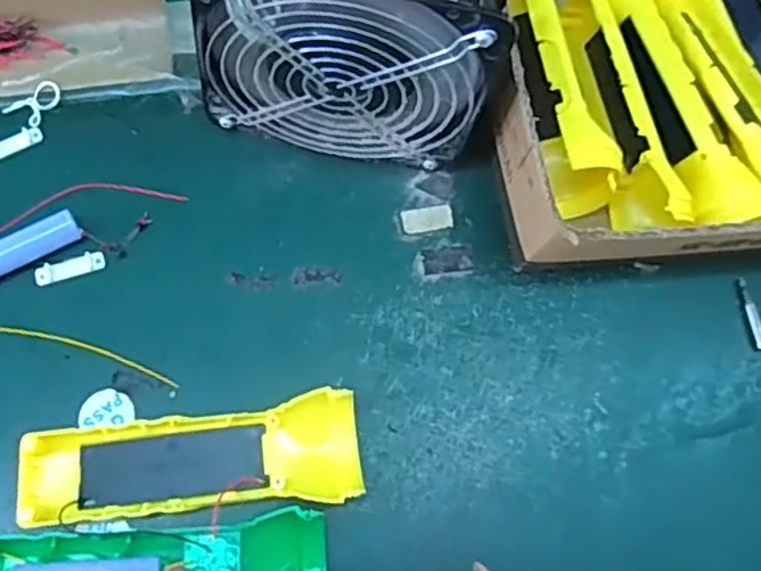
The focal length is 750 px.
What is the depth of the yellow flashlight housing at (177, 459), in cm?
37.1
